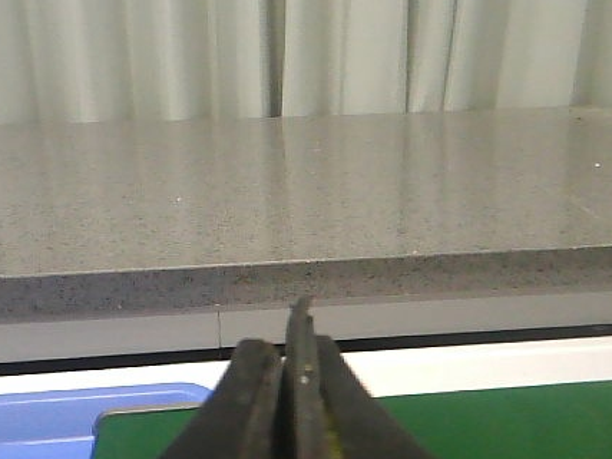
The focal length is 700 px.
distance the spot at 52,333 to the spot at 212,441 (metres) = 0.58
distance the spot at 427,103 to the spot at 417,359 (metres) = 0.71
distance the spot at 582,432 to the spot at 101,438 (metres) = 0.29
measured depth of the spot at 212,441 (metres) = 0.08
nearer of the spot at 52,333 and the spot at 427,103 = spot at 52,333
